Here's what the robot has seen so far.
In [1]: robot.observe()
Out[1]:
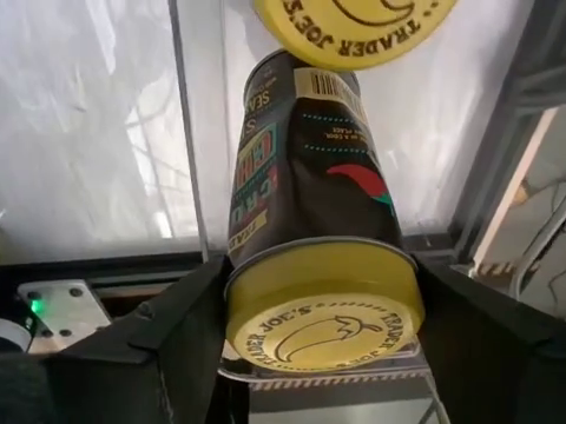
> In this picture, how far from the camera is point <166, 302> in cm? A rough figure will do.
Close to 8 cm.
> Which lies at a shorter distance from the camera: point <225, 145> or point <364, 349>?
Point <364, 349> is nearer.
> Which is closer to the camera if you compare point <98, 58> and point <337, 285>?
Point <337, 285>, it seems.
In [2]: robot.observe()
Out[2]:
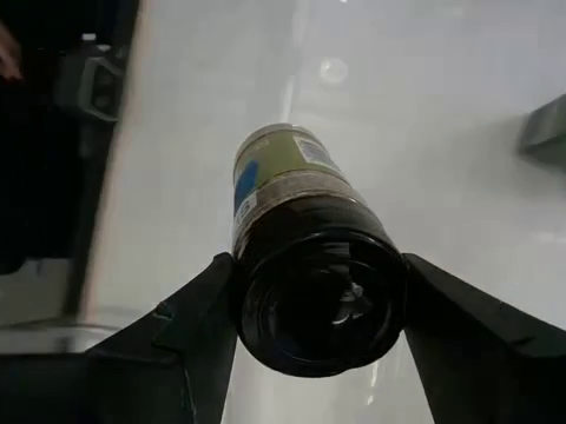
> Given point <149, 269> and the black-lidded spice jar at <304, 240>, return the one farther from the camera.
The more distant is point <149, 269>.
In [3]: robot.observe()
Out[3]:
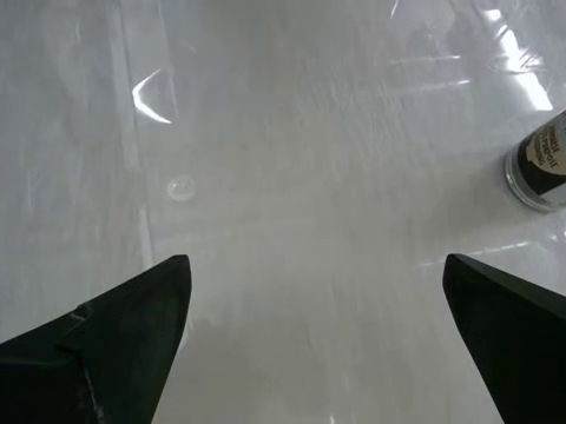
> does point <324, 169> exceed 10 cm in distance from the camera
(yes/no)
yes
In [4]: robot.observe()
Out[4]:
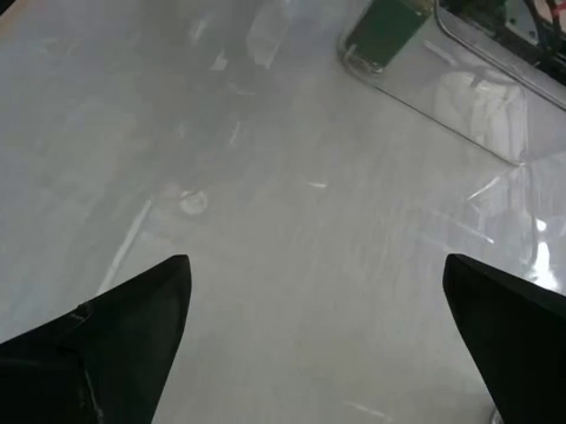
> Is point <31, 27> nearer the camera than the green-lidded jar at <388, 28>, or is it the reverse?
The nearer one is point <31, 27>.
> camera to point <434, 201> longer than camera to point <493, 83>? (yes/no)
no
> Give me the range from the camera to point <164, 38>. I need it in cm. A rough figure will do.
Somewhere near 28 cm.
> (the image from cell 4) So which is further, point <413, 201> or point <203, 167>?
It would be point <413, 201>.
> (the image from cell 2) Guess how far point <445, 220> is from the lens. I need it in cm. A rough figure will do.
It's roughly 32 cm from the lens.
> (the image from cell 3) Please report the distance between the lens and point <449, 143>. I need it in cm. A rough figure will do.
Maybe 28 cm.
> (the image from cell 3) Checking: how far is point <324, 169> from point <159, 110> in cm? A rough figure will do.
It comes to 11 cm.
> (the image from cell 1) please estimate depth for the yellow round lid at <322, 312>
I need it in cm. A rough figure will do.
The yellow round lid at <322, 312> sits about 8 cm away.
